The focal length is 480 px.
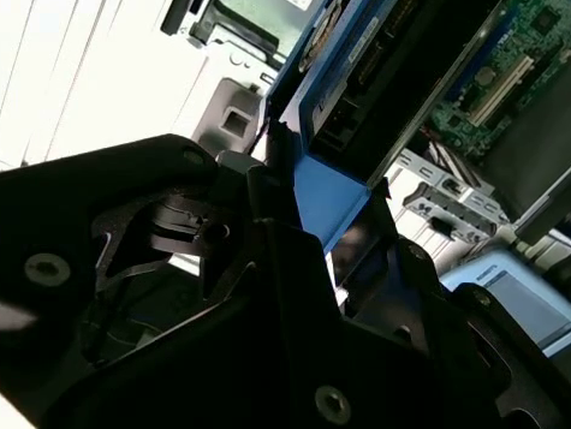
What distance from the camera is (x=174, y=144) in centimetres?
10.7

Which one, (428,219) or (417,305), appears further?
(428,219)

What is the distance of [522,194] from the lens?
1.408ft

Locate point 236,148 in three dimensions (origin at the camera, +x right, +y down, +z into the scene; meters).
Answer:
(-0.058, -0.078, 0.561)

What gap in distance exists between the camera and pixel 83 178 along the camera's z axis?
8.5 centimetres

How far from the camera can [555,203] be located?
398mm

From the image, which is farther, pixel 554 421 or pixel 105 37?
pixel 105 37

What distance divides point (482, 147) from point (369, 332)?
503mm

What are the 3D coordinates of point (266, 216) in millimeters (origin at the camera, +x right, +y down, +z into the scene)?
(-4, 0, 102)

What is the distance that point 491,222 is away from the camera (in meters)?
0.465

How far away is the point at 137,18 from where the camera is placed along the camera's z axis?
491 mm

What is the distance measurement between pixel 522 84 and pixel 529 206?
0.161 meters

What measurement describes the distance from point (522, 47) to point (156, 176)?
19.43 inches

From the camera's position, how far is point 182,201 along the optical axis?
0.341 feet

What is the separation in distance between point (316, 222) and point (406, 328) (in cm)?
4.8

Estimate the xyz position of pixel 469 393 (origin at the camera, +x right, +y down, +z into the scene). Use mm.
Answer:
(32, 31, 82)

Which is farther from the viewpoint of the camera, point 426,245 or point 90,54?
point 426,245

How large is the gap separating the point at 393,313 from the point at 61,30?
520 millimetres

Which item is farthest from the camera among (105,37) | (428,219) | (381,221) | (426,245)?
(426,245)

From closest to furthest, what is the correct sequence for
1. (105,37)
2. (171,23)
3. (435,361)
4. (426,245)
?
(435,361)
(171,23)
(105,37)
(426,245)

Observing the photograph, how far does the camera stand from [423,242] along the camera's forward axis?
0.634 metres

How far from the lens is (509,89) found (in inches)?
19.34

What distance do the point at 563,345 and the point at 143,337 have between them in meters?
1.539
